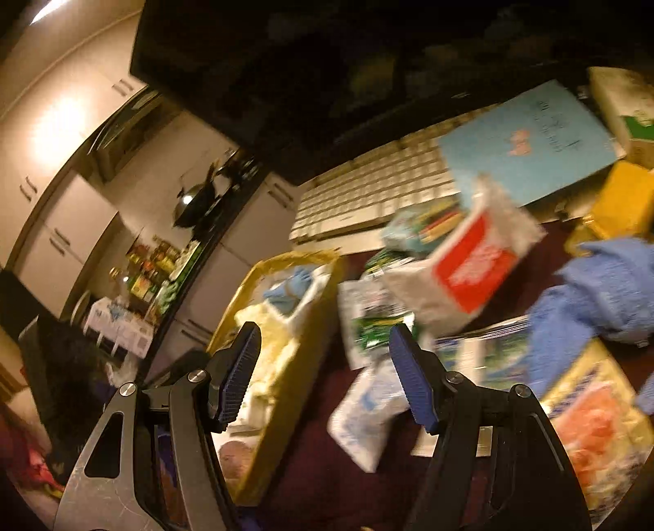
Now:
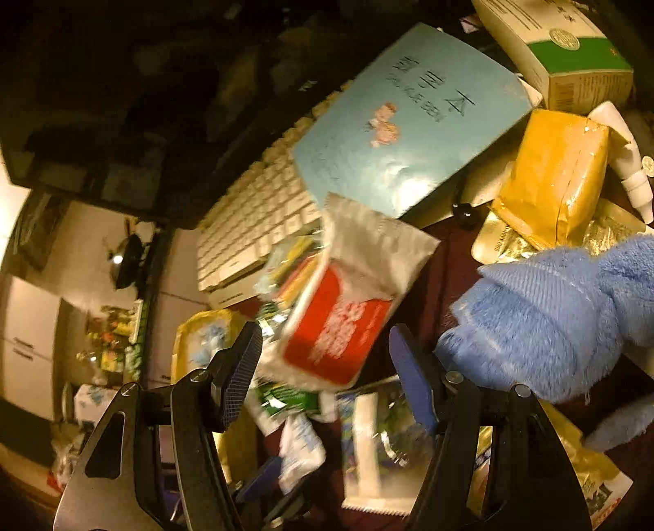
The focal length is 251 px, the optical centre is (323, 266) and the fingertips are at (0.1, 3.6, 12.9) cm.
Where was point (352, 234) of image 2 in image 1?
[494, 204]
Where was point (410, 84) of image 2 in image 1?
[542, 120]
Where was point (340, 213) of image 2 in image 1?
[491, 184]
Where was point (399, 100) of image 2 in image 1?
[533, 129]
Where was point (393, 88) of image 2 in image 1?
[530, 119]
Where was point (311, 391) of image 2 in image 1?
[424, 324]
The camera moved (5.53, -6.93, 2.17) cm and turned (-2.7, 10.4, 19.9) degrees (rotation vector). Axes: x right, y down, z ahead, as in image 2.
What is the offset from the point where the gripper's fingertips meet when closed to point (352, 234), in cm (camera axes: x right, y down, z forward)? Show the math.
Match in image 1: (494, 204)
Lens distortion: too large to triangulate
Estimated depth ≈ 13.0 cm
Right of the camera = (x - centre x) × depth / focal length = (352 - 323) × 13.0 / 251 = 1.5 cm
Down from the camera = (y - centre y) × depth / focal length = (234 - 266) × 13.0 / 251 = -1.7 cm
From the fingertips = (right, down, depth) - fingertips = (1.5, -1.7, 13.0) - (0.1, 3.6, 12.9) = (1.4, -5.3, 0.1) cm
If I closed now, would that point be between the fingertips? no
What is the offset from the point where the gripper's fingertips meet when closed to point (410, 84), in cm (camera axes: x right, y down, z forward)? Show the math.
Match in image 1: (542, 120)
Lens distortion: too large to triangulate
Estimated depth ≈ 12.8 cm
Right of the camera ≈ 5.8 cm
Down from the camera ≈ -12.2 cm
From the fingertips = (right, down, depth) - fingertips = (5.8, -12.2, 12.8) - (0.1, 3.6, 12.9) = (5.7, -15.8, -0.1) cm
If I closed now, would that point be between the fingertips? no
